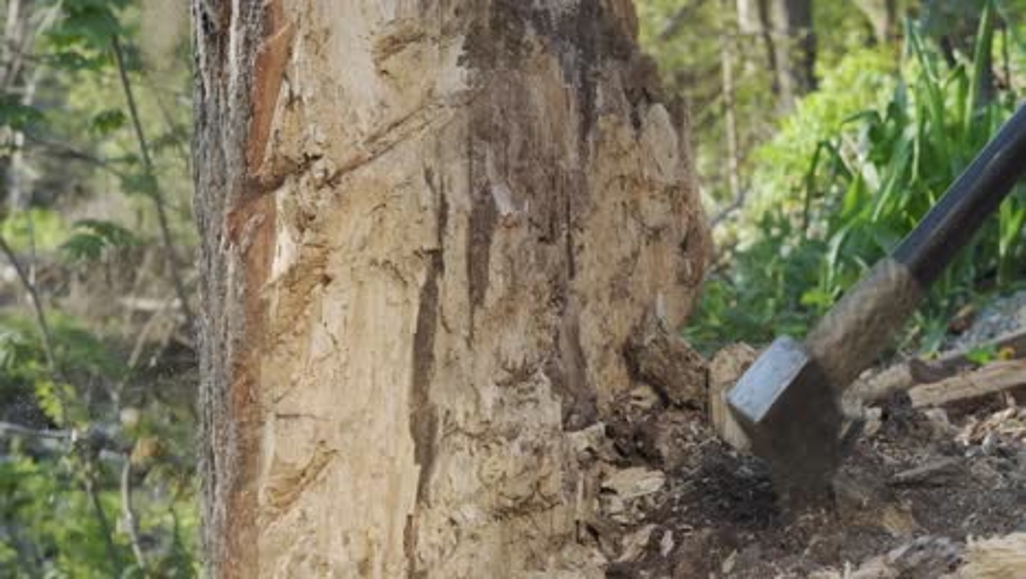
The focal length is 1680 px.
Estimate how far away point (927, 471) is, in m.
3.04
